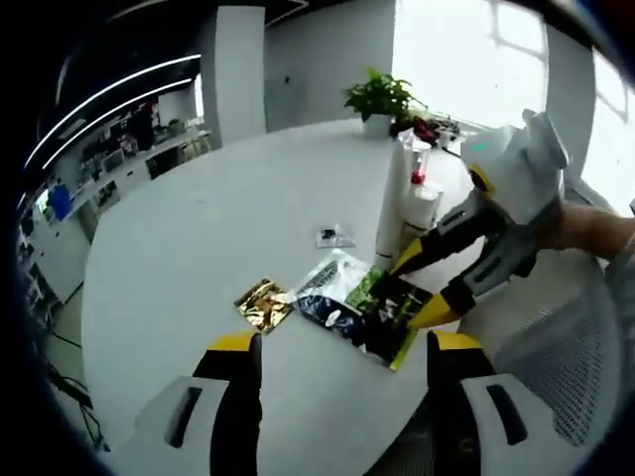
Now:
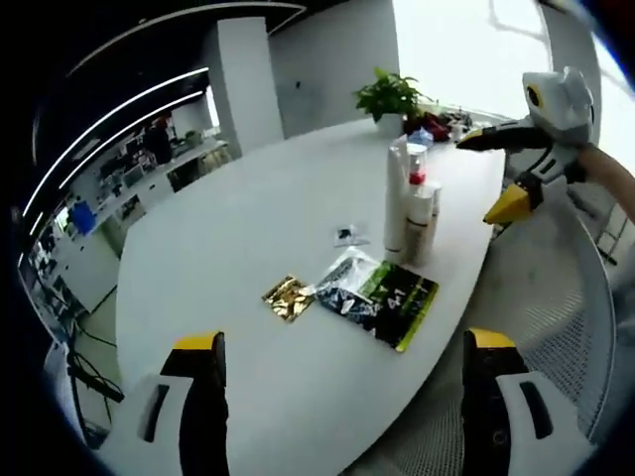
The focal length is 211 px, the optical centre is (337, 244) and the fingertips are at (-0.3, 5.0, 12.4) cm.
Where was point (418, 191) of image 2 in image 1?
[418, 192]
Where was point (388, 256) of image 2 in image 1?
[378, 261]
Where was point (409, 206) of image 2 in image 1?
[408, 209]
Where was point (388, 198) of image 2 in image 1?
[385, 201]
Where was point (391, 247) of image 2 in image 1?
[383, 252]
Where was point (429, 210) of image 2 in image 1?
[429, 214]
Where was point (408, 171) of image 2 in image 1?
[410, 170]
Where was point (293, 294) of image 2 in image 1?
[269, 300]
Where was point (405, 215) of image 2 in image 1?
[402, 219]
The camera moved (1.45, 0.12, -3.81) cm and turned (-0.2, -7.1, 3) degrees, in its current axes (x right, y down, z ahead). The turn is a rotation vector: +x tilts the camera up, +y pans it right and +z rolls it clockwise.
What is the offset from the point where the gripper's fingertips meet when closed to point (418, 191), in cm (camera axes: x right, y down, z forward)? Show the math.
Same point in image 1: (418, 192)
Lens distortion: small
Corrected for the turn = (418, 192) rotated by (0.2, 7.1, -3) degrees = (447, 183)
Shift in x = 447 − 418 = 29 px
Pixels from centre = 447 − 337 = 110 px
Depth = (focal length × move right − pixels from centre × move ahead) ÷ shift = (211 × 1.45 − 110 × (-3.81)) ÷ 29 = (305.95 − (-419.1)) ÷ 29 = 725.05 ÷ 29 = 25.0 cm
Right of the camera ≈ 10.3 cm
Down from the camera ≈ -6.7 cm
Offset = (right, down, depth) − fingertips = (10.3, -6.7, 25.0) − (-0.3, 5.0, 12.4) = (10.6, -11.7, 12.6) cm
If I closed now, would that point be between the fingertips? no
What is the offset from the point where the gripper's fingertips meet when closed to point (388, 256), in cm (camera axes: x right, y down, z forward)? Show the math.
Same point in image 1: (378, 261)
Lens distortion: small
Corrected for the turn = (378, 261) rotated by (0.2, 7.1, -3) degrees = (407, 258)
Shift in x = 407 − 388 = 19 px
Pixels from centre = 407 − 337 = 70 px
Depth = (focal length × move right − pixels from centre × move ahead) ÷ shift = (211 × 1.45 − 70 × (-3.81)) ÷ 19 = (305.95 − (-266.7)) ÷ 19 = 572.65 ÷ 19 = 30.1 cm
Right of the camera = (x − centre x) × depth ÷ focal length = (388 − 337) × 30.1 ÷ 211 = 7.3 cm
Down from the camera = (y − centre y) × depth ÷ focal length = (256 − 244) × 30.1 ÷ 211 = 1.7 cm
Offset = (right, down, depth) − fingertips = (7.3, 1.7, 30.1) − (-0.3, 5.0, 12.4) = (7.6, -3.3, 17.7) cm
If I closed now, would that point be between the fingertips? no
